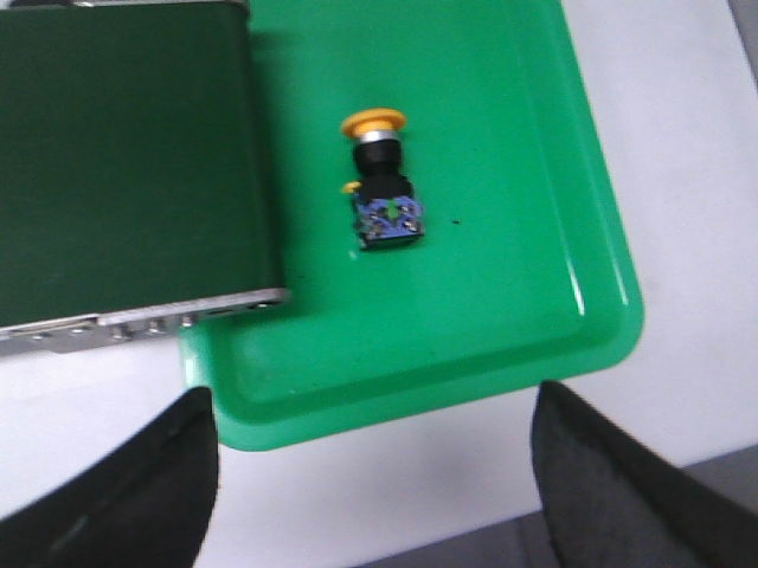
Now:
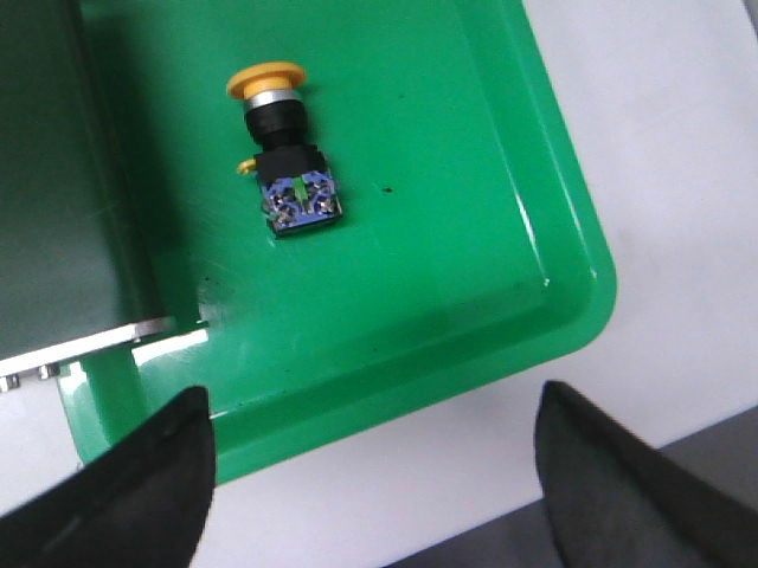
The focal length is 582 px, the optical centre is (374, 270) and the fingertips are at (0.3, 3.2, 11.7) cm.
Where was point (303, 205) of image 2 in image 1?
[393, 222]
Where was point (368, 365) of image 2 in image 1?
[424, 364]
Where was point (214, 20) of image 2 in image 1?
[334, 76]
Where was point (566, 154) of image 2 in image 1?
[609, 205]
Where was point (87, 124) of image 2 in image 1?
[250, 135]
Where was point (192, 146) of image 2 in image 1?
[305, 169]
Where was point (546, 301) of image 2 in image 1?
[581, 328]
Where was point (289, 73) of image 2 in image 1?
[393, 119]
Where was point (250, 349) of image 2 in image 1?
[328, 338]
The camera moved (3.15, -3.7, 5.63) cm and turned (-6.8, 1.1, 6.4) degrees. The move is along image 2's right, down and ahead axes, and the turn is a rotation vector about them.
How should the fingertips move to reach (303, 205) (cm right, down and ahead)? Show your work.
Match in image 1: (393, 222)
Lens distortion: small
Without the rotation = (393, 222) rotated by (6.8, -1.1, -6.4) degrees = (373, 150)
Disparity in x = 373 - 303 = 70 px
Pixels from centre = 373 - 374 = -1 px
Depth = (focal length × move right - pixels from centre × move ahead) / disparity = (582 × 3.15 - (-1) × 5.63) / 70 = (1833.3 - (-5.63)) / 70 = 1838.93 / 70 = 26.3 cm
Right of the camera = (x - centre x) × depth / focal length = (303 - 374) × 26.3 / 582 = -3.2 cm
Down from the camera = (y - centre y) × depth / focal length = (205 - 270) × 26.3 / 582 = -2.9 cm
From the fingertips = (right, down, depth) - fingertips = (-3.2, -2.9, 26.3) - (0.3, 3.2, 11.7) = (-3.5, -6.1, 14.6) cm
Between the fingers? no
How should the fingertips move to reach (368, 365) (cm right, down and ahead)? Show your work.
Match in image 1: (424, 364)
Lens distortion: small
Without the rotation = (424, 364) rotated by (6.8, -1.1, -6.4) degrees = (418, 289)
Disparity in y = 289 - 365 = -76 px
Pixels from centre = 289 - 270 = 19 px
Depth = (focal length × move down - pixels from centre × move ahead) / disparity = (582 × (-3.7) - 19 × 5.63) / (-76) = (-2153.4 - 106.97) / (-76) = -2260.37 / (-76) = 29.7 cm
Right of the camera = (x - centre x) × depth / focal length = (368 - 374) × 29.7 / 582 = -0.3 cm
Down from the camera = (y - centre y) × depth / focal length = (365 - 270) × 29.7 / 582 = 4.8 cm
From the fingertips = (right, down, depth) - fingertips = (-0.3, 4.8, 29.7) - (0.3, 3.2, 11.7) = (-0.6, 1.6, 18.0) cm
Between the fingers? no
